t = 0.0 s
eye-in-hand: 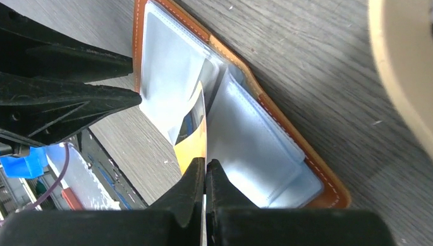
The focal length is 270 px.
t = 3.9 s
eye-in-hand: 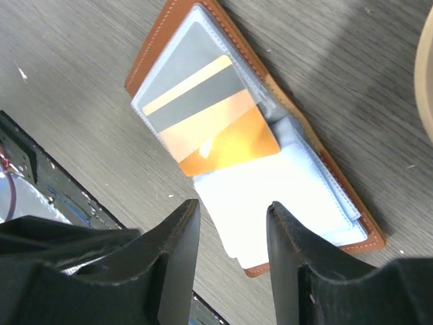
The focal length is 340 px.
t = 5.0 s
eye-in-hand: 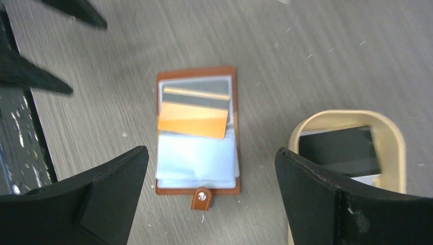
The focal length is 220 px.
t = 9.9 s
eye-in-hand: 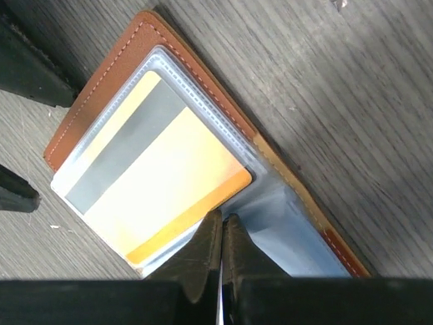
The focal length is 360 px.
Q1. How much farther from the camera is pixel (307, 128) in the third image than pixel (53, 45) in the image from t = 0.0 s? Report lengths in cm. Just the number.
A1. 7.7

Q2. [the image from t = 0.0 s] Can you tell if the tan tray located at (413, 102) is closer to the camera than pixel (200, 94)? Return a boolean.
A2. True

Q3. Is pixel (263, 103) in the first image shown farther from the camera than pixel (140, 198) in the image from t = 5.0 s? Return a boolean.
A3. False

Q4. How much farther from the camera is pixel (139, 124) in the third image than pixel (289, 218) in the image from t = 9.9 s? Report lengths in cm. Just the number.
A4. 16.3

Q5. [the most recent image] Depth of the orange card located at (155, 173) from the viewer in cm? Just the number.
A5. 14.5

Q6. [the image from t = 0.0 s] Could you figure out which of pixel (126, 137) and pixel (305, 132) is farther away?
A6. pixel (126, 137)

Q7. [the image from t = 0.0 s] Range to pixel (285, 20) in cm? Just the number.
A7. 11.2

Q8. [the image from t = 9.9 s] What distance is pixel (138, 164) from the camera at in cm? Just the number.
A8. 14.7

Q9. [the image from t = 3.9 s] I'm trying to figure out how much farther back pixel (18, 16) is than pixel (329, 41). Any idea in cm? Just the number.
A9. 14.3

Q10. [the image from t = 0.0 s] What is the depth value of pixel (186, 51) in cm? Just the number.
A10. 15.2

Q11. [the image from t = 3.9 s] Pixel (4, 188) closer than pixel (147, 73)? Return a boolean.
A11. False

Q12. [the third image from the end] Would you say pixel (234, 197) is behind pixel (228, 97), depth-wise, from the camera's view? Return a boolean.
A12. True

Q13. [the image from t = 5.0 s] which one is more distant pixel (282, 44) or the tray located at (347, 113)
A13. pixel (282, 44)

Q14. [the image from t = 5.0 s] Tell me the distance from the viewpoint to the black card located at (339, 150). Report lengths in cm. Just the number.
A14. 24.3

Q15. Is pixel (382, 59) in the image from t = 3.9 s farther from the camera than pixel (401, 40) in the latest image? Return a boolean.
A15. True

